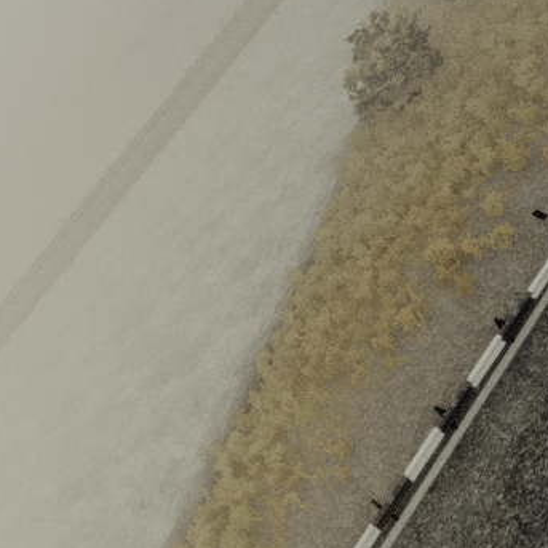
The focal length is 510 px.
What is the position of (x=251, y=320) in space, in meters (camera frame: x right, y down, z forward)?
(-0.80, 1.55, 16.72)

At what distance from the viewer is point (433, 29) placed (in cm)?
1941

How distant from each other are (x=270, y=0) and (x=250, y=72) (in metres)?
8.28

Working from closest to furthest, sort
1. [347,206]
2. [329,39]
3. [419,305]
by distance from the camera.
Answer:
[419,305], [347,206], [329,39]

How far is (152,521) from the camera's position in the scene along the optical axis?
1387 cm

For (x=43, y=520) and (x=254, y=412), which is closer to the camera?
(x=254, y=412)

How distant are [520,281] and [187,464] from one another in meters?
9.80

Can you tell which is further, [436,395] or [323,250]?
[323,250]

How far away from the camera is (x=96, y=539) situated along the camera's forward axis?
49.5 ft

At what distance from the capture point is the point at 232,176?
2496 cm

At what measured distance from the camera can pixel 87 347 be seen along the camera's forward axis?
24.2 m

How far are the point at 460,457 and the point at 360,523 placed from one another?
2.32 meters

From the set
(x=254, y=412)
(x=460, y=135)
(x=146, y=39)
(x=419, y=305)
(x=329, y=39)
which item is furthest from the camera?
(x=146, y=39)

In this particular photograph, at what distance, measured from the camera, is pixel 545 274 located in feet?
32.5

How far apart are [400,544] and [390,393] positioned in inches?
123

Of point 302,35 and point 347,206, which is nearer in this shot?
point 347,206

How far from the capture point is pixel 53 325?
96.2 feet

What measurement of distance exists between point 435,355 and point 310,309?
440 cm

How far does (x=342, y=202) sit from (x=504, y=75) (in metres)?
5.72

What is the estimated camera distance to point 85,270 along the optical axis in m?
31.1

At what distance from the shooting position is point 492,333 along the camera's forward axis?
424 inches

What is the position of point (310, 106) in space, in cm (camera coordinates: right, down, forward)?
(153, -755, 2388)
